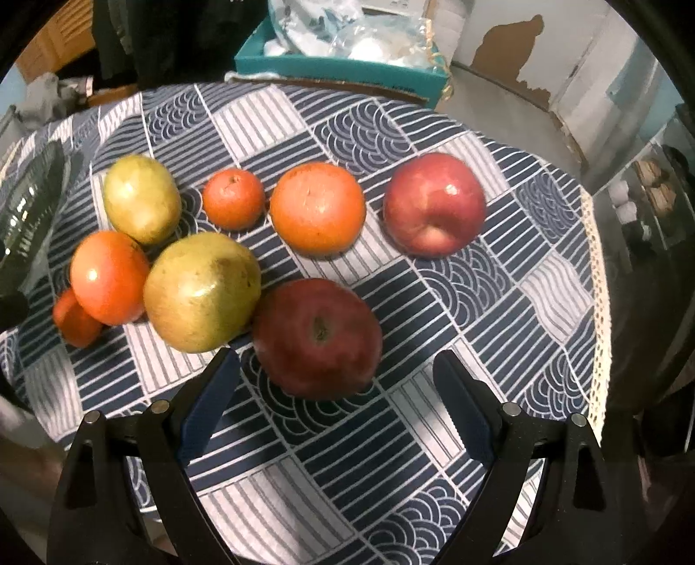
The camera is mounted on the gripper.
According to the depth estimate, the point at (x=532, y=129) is 88 cm from the camera.
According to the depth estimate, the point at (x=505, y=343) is 17 cm from the camera.
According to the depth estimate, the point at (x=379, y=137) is 22 cm from the camera.
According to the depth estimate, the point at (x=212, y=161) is 21 cm from the camera.
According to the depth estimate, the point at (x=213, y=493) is 11 cm from the camera.
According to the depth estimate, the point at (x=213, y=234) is 14 cm from the camera.
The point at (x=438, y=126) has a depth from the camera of 22 cm.
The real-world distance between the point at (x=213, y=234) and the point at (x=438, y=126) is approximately 23 cm.
